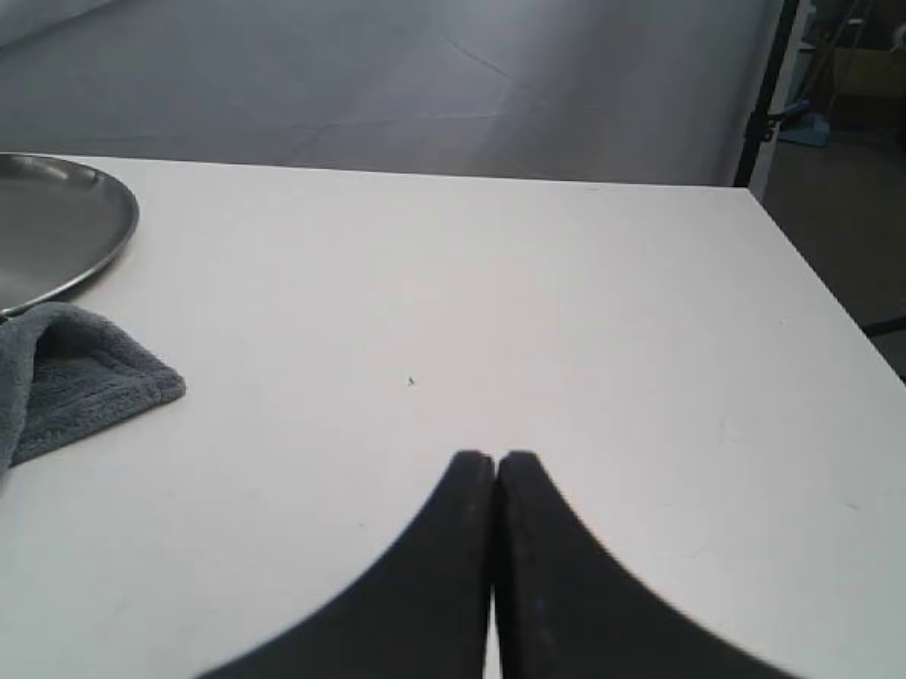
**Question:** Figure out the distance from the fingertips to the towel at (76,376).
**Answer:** 33.6 cm.

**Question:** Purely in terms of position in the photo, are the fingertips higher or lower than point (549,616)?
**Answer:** Higher.

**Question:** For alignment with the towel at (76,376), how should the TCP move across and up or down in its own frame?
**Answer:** Left: 20.6 cm, down: 8.0 cm.

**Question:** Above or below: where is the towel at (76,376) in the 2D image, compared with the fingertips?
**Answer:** Above.

